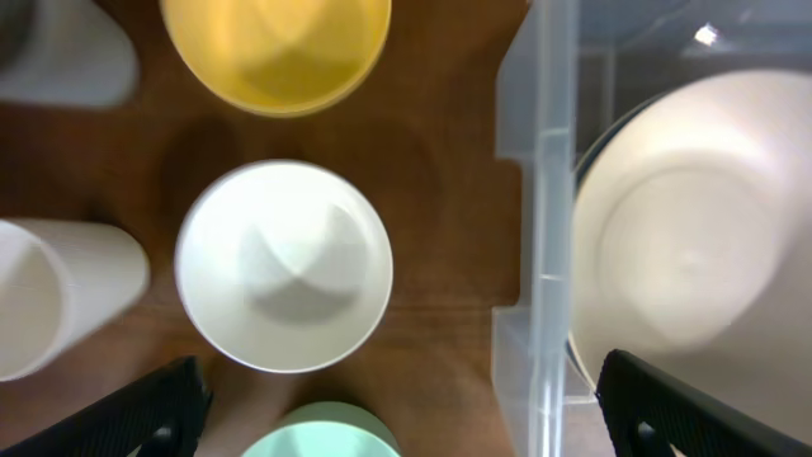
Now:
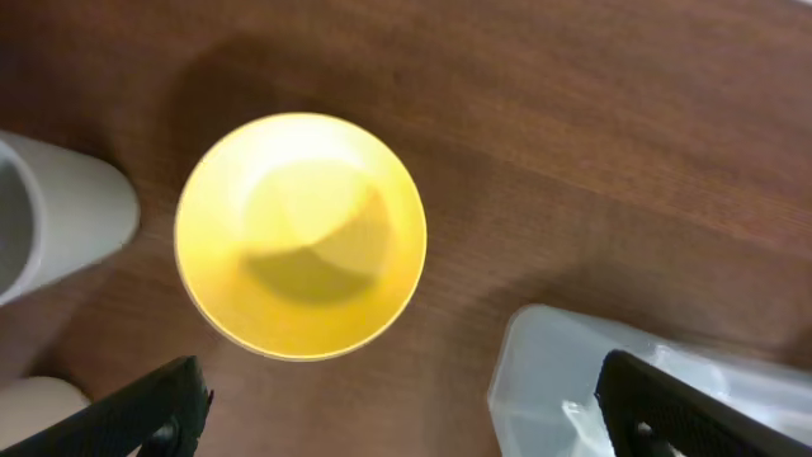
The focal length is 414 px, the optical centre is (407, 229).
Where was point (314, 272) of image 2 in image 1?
[309, 71]
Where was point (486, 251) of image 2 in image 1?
[463, 16]
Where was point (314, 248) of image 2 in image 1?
[304, 48]
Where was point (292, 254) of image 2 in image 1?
[286, 59]
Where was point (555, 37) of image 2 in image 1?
out of view
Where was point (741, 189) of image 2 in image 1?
out of view
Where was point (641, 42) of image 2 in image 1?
out of view
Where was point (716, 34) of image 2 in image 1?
out of view
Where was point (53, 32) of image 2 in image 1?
out of view
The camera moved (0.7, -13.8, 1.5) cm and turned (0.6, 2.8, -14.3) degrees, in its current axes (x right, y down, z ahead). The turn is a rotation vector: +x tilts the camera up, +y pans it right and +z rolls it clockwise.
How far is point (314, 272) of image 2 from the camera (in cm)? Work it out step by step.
Same point in image 1: (309, 71)
Lens distortion: small
Corrected for the turn = (309, 71) rotated by (-0.6, -2.8, 14.3) degrees = (330, 52)
Parallax in y = 52 − 272 = -220 px
Pixels from centre = 52 − 229 = -177 px
Depth = (focal length × move down − pixels from centre × move ahead) ÷ parallax = (414 × (-13.8) − (-177) × 1.5) ÷ (-220) = (-5713.2 − (-265.5)) ÷ (-220) = -5447.7 ÷ (-220) = 24.8 cm
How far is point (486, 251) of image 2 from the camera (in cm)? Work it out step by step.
Same point in image 1: (463, 16)
Lens distortion: small
Corrected for the turn = (463, 16) rotated by (-0.6, -2.8, 14.3) degrees = (492, 41)
Parallax in y = 41 − 251 = -210 px
Pixels from centre = 41 − 229 = -188 px
Depth = (focal length × move down − pixels from centre × move ahead) ÷ parallax = (414 × (-13.8) − (-188) × 1.5) ÷ (-210) = (-5713.2 − (-282)) ÷ (-210) = -5431.2 ÷ (-210) = 25.9 cm
